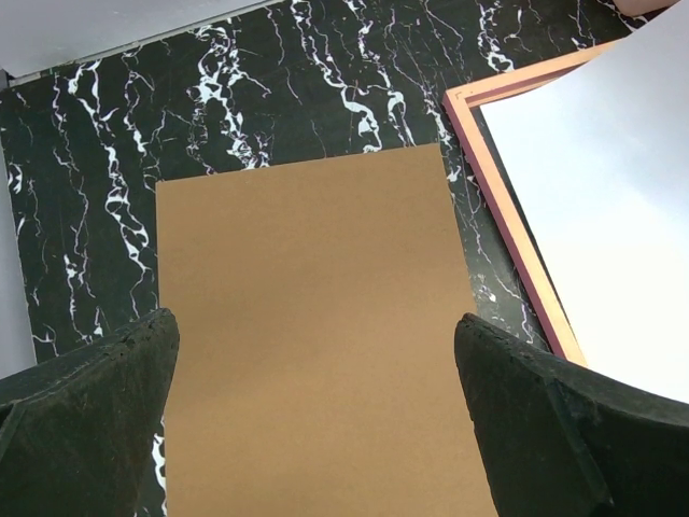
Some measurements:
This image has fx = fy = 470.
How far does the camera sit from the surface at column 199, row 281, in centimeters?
About 45.6 centimeters.
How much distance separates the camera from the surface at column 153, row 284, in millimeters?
About 458 millimeters.
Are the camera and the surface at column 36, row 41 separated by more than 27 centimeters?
Yep.
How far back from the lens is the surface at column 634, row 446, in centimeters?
About 6.6 centimeters.
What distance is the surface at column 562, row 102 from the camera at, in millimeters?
About 510 millimeters.
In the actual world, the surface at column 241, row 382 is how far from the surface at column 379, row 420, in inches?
About 5.2 inches.
